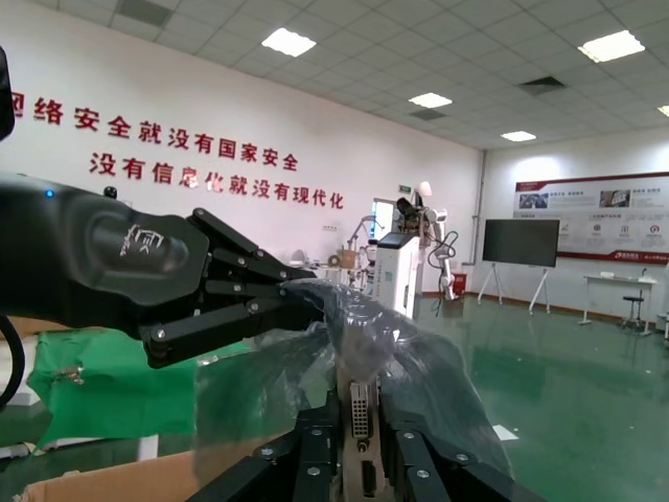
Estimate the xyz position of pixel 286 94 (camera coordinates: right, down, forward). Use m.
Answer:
(-0.744, -2.375, 6.106)

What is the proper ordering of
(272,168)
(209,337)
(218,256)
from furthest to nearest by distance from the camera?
(272,168), (218,256), (209,337)

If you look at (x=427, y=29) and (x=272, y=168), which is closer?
(x=427, y=29)

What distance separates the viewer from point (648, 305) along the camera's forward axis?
590.2 centimetres

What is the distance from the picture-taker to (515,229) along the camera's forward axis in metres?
6.988

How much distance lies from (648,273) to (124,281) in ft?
24.936

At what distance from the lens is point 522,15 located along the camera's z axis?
369.8 centimetres

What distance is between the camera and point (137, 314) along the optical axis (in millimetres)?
192

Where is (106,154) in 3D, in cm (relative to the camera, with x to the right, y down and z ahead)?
(-283.3, -122.0, 498.8)

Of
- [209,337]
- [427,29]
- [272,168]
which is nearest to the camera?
[209,337]

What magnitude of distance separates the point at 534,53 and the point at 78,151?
209.37 inches

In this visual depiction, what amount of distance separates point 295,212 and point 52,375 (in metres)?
5.509

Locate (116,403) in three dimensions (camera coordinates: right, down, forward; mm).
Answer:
(-578, 393, 1065)

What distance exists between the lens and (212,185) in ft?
18.746

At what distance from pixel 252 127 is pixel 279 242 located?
1761mm

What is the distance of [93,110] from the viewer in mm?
4844

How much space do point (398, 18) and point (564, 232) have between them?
4804mm

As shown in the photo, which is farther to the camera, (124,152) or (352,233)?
(352,233)

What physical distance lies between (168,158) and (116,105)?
0.849 m

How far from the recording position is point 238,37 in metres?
4.723

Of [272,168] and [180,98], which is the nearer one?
[180,98]

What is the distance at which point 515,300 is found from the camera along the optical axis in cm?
717.5

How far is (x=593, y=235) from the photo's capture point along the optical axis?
21.694 ft
